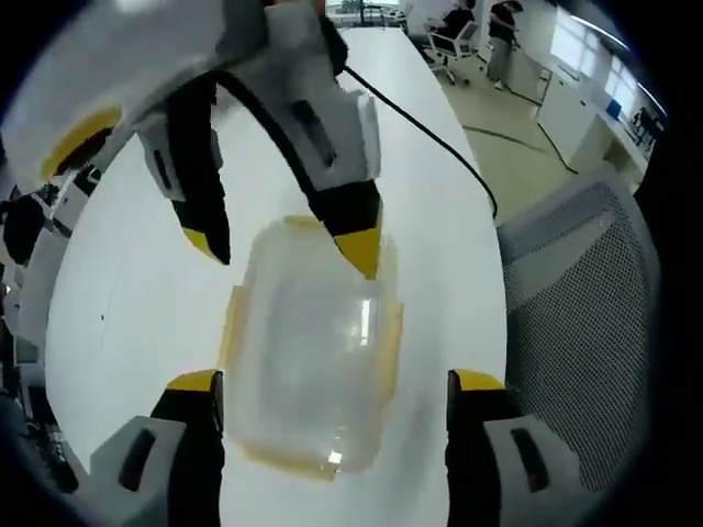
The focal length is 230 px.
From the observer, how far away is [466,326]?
199mm

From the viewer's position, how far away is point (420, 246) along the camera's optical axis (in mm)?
238

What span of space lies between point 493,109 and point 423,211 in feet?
8.649

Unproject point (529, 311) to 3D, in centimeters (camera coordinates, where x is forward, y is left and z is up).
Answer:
(19.9, -20.9, -5.2)

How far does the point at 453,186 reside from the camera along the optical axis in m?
0.271

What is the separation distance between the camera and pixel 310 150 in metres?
0.067

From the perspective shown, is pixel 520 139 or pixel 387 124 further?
pixel 520 139

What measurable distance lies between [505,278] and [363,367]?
203 mm

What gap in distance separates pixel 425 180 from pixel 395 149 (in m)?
0.070

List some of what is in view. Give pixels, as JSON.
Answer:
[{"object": "mesh chair", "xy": [593, 309]}, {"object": "white table", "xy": [131, 286]}, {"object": "black cable", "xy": [434, 137]}, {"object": "clear container", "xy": [313, 357]}]

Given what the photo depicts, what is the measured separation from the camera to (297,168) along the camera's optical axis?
74 mm

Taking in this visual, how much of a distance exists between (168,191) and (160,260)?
0.819 ft

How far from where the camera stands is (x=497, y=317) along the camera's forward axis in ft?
0.649

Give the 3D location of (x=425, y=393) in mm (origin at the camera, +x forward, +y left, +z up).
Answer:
(178, -71, -115)

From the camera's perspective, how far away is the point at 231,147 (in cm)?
34.9

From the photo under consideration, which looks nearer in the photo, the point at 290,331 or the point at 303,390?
the point at 303,390

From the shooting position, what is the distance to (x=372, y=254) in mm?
102
